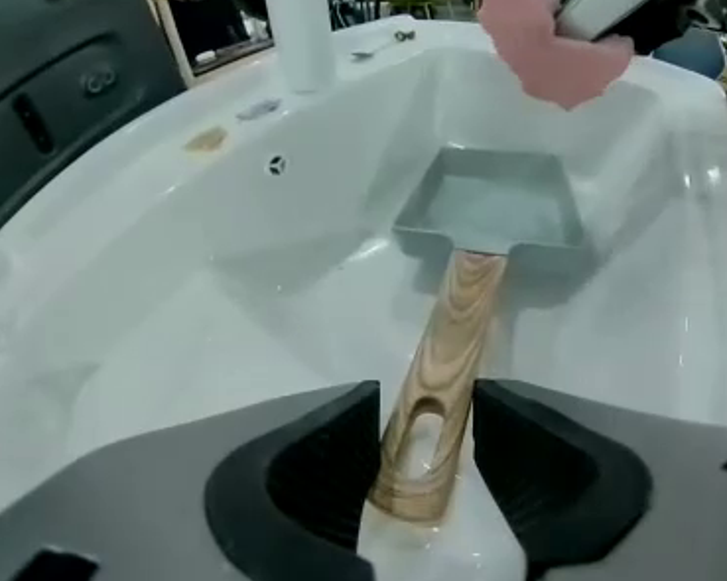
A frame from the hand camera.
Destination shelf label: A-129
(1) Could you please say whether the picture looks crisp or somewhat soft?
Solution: Somewhat soft
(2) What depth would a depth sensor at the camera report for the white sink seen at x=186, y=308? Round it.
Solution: approx. 0.21m
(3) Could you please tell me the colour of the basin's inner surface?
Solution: White
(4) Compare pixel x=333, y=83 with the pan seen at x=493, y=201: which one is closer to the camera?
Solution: pixel x=333, y=83
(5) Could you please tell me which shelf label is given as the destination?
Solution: A-129
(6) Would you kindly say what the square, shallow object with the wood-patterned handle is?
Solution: A square pan
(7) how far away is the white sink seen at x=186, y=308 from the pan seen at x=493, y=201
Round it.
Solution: approx. 0.32m
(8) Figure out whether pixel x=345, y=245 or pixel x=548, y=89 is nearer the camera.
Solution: pixel x=548, y=89
